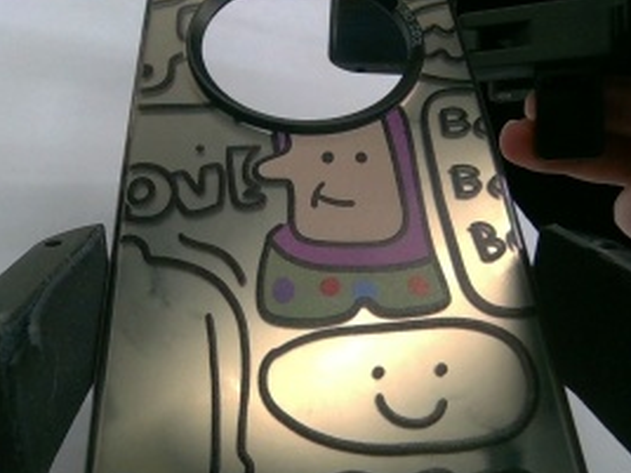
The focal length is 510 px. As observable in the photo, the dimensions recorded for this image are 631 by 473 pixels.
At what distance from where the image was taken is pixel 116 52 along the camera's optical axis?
0.228m

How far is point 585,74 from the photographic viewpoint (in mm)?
176

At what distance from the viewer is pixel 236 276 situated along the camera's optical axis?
0.088 meters

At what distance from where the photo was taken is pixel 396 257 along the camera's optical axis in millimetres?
91

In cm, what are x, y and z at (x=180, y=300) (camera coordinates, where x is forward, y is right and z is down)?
(8.5, -2.3, 1.1)

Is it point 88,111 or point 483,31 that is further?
point 88,111

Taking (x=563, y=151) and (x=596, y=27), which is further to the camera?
(x=563, y=151)

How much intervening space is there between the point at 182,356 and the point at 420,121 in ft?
0.208

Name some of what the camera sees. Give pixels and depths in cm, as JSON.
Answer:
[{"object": "phone case", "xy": [333, 318], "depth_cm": 8.6}]

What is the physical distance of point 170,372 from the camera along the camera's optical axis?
0.080 meters

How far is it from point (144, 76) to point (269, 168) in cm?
3.7

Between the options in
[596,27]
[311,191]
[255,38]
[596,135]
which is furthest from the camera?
[255,38]

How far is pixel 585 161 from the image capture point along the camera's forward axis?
0.197 m

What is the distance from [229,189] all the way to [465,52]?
0.061m

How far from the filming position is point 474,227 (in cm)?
9.5

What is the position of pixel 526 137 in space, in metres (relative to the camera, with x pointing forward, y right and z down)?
(0.200, 0.078, -0.037)

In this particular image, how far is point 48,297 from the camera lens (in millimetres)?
72

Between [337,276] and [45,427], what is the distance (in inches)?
2.06
